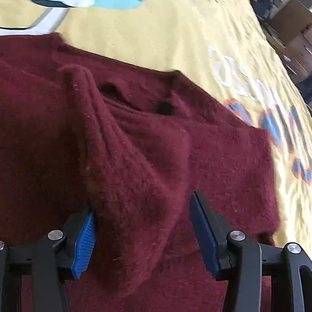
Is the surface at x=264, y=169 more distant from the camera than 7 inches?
Yes.
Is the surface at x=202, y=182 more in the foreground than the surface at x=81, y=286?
No.
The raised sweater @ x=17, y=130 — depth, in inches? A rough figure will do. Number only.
6
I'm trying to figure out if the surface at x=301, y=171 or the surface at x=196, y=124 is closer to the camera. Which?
surface at x=196, y=124
